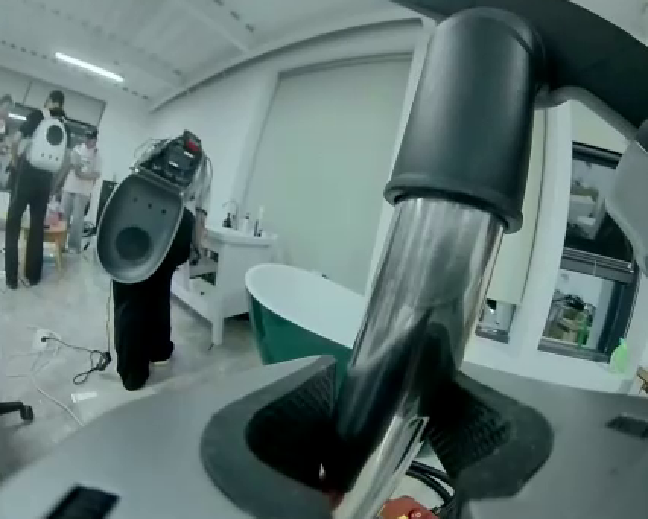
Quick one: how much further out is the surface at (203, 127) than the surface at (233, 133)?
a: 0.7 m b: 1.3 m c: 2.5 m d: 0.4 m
d

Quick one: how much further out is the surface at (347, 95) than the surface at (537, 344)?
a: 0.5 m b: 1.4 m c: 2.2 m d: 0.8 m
d

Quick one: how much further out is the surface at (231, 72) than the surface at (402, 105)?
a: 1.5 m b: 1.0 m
b

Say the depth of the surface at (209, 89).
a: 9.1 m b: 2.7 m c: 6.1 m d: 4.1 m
b

